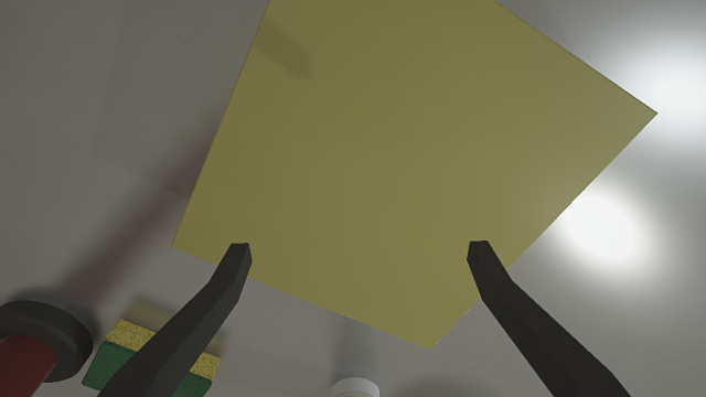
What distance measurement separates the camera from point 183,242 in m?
0.25

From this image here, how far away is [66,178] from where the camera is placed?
28.6 cm

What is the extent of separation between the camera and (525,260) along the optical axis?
1.063ft

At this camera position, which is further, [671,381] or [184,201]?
[671,381]

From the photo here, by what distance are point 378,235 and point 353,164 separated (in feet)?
0.17

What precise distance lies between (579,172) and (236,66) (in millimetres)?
216

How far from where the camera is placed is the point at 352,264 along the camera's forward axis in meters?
0.26

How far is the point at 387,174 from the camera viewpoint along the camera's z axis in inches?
8.79

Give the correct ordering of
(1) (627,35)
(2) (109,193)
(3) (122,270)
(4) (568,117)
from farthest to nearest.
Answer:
1. (3) (122,270)
2. (2) (109,193)
3. (1) (627,35)
4. (4) (568,117)

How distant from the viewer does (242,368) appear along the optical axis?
0.39 meters

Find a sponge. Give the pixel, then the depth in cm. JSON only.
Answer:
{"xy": [129, 343], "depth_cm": 34.3}

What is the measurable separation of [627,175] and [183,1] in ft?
1.05

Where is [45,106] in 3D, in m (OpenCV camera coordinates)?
(-0.205, -0.061, 0.260)

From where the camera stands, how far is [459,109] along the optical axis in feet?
0.67

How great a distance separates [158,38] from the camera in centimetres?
23.8

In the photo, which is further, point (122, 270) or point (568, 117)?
point (122, 270)

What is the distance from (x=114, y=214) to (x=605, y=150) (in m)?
0.34

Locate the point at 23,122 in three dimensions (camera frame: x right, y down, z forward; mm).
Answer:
(-224, -52, 265)

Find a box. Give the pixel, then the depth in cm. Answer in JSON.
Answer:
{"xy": [399, 153], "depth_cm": 21.7}
